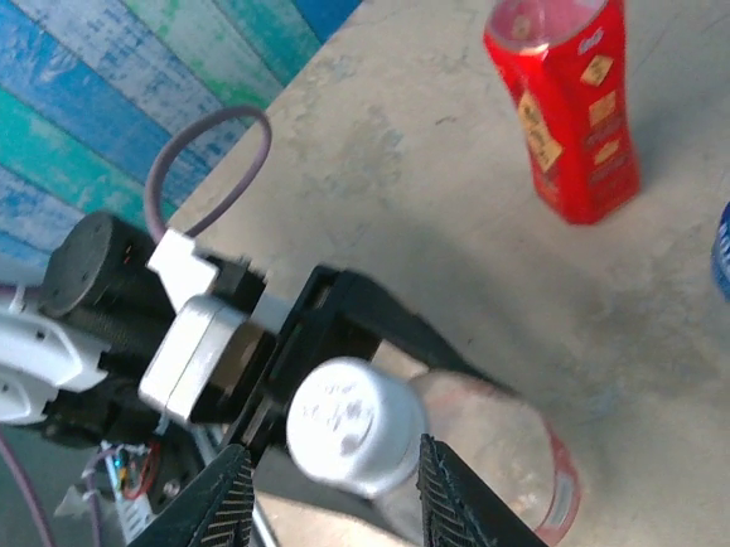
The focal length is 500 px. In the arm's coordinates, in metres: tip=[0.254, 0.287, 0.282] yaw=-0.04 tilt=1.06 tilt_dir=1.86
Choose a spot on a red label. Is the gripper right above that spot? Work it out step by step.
Red label: at (564, 493)
Spot straight below the gripper: (393, 484)
Error right in the image: about 0.024 m
Error up in the image: about 0.006 m
Image right, in the arm's axes = (cos(yaw), sin(yaw)) = (cos(-0.04), sin(-0.04)) = (0.999, -0.040)
Image up, in the arm's axes = (-sin(yaw), cos(yaw)) = (0.040, 0.999)
Move = error right * image right + error up * image up = 0.024 * (0.999, -0.040) + 0.006 * (0.040, 0.999) = (0.024, 0.005) m
Target = tip + move = (0.254, 0.287) + (0.024, 0.005) = (0.278, 0.292) m
Length of the move = sqrt(0.024^2 + 0.005^2) = 0.025 m
Lined up (within 0.02 m)? 0.025 >= 0.02, so no
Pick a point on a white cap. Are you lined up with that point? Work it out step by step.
White cap: at (349, 426)
Spot straight below the gripper: (393, 484)
Error right in the image: about -0.007 m
Error up in the image: about 0.013 m
Image right, in the arm's axes = (cos(yaw), sin(yaw)) = (cos(-0.04), sin(-0.04)) = (0.999, -0.040)
Image up, in the arm's axes = (-sin(yaw), cos(yaw)) = (0.040, 0.999)
Move = error right * image right + error up * image up = -0.007 * (0.999, -0.040) + 0.013 * (0.040, 0.999) = (-0.006, 0.013) m
Target = tip + move = (0.254, 0.287) + (-0.006, 0.013) = (0.248, 0.300) m
Length of the move = sqrt((-0.006)^2 + 0.013^2) = 0.014 m
Lined up (within 0.02 m)? 0.014 < 0.02, so yes
